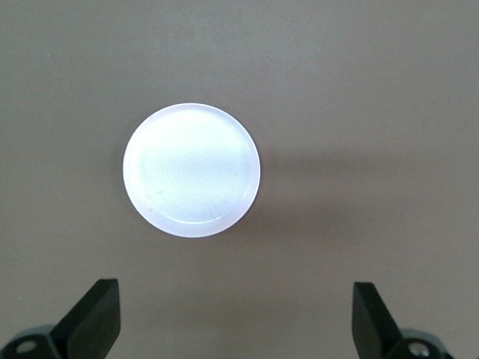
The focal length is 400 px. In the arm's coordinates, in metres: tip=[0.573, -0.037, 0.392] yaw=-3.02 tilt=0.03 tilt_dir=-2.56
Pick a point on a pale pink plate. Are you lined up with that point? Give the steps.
Pale pink plate: pixel (191, 169)
Going straight down, the gripper lands at: (248, 161)
Offset right in the picture ≈ -0.078 m
Offset up in the picture ≈ -0.012 m
Picture right, in the arm's axes = (cos(yaw), sin(yaw)) = (cos(-3.02), sin(-3.02)) = (-0.993, -0.121)
Picture up, in the arm's axes = (-sin(yaw), cos(yaw)) = (0.121, -0.993)
Move = offset right · picture right + offset up · picture up = -0.078 · (-0.993, -0.121) + (-0.012) · (0.121, -0.993) = (0.076, 0.021) m
Goal = tip + move = (0.573, -0.037) + (0.076, 0.021) = (0.649, -0.016) m
Distance to move = √(0.076² + 0.021²) = 0.079 m
Lined up (within 0.02 m)? 0.079 ≥ 0.02, so no
